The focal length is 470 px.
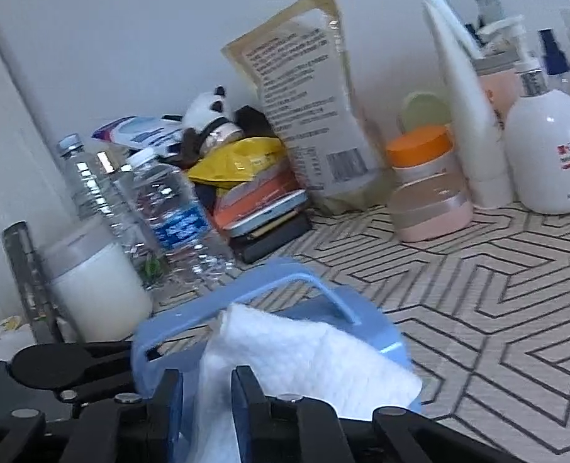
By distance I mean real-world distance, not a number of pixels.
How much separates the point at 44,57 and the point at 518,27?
95.1cm

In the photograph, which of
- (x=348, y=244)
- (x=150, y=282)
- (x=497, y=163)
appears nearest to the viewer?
(x=497, y=163)

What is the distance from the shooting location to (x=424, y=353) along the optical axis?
241mm

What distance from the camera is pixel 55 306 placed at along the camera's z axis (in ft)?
1.355

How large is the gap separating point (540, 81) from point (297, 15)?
0.238 m

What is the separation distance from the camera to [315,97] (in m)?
0.445

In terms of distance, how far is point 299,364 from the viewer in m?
0.139

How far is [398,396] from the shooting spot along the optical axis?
0.140m

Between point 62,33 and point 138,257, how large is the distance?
0.604 m

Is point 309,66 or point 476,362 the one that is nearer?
point 476,362

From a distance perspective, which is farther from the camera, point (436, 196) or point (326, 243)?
point (326, 243)

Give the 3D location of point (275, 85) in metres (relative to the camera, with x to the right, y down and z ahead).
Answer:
(-0.006, -0.158, 0.495)

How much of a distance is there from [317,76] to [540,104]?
21.6cm

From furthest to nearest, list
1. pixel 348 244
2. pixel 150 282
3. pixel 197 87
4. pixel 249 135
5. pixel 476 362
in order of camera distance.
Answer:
1. pixel 197 87
2. pixel 249 135
3. pixel 150 282
4. pixel 348 244
5. pixel 476 362

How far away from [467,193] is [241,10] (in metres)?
0.413

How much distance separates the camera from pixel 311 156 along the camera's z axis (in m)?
0.479

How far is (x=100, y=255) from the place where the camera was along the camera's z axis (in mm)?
419

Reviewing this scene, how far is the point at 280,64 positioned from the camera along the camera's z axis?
0.475 meters

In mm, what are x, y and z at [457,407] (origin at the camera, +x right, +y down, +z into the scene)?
(82, 78, 195)

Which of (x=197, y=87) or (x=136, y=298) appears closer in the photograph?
(x=136, y=298)

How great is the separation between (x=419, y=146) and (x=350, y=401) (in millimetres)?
317

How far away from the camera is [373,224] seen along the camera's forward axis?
1.453 feet

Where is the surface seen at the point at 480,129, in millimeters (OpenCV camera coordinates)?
(152, -80, 333)
